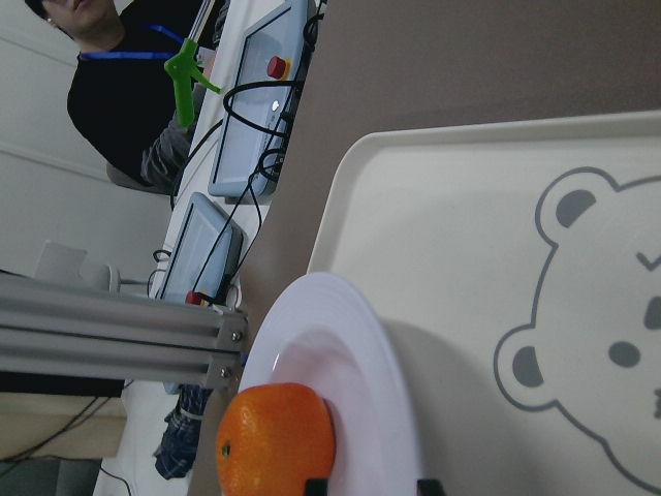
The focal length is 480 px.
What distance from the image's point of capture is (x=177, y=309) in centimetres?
38.6

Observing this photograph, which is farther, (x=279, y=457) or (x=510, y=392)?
(x=279, y=457)

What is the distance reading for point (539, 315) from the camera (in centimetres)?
20.1

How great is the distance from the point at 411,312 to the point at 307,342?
0.06 m

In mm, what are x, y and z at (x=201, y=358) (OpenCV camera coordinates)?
(-108, 93, 397)

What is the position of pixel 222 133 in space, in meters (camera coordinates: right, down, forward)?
(-0.187, -0.193, 0.816)

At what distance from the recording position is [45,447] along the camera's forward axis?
0.94 meters

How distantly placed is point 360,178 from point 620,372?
201 mm

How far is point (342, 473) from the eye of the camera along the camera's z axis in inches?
9.46

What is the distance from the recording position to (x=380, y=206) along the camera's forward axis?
30.4 centimetres

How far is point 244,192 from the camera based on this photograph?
679 millimetres

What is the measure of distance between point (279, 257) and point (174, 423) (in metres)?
0.40

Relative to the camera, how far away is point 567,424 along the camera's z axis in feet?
0.60

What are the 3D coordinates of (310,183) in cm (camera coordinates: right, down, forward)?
(-1.7, -5.1, 38.7)

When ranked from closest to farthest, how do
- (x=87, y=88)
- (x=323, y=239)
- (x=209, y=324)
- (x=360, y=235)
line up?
(x=360, y=235)
(x=323, y=239)
(x=209, y=324)
(x=87, y=88)

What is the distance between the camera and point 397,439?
17.8 cm

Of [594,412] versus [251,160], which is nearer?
[594,412]

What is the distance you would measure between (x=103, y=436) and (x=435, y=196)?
997mm

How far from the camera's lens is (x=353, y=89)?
14.32 inches

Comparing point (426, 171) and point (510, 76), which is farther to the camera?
point (426, 171)

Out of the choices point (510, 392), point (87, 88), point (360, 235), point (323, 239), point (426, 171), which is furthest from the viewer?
point (87, 88)

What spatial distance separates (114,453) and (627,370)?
3.576 ft

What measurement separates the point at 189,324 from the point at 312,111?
207 millimetres
